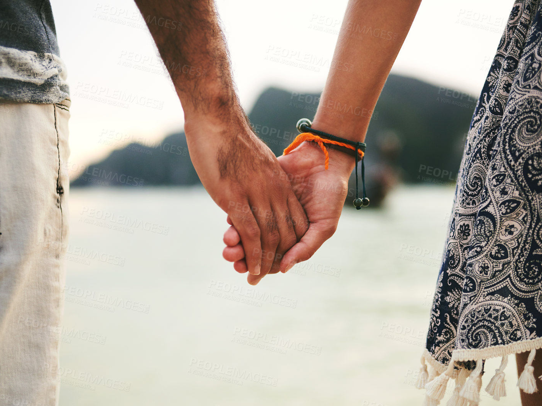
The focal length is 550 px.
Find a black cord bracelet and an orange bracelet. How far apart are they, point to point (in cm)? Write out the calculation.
Black cord bracelet: pixel (357, 146), depth ≈ 53.1 cm
Orange bracelet: pixel (321, 143), depth ≈ 53.2 cm
Difference across the image ≈ 3.5 cm
Depth difference = 53.2 - 53.1 = 0.1 cm
Distance = sqrt(difference across the image^2 + depth difference^2) = sqrt(3.5^2 + 0.1^2) = 3.5 cm
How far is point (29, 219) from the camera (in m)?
0.31
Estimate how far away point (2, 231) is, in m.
0.30
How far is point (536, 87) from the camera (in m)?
0.33
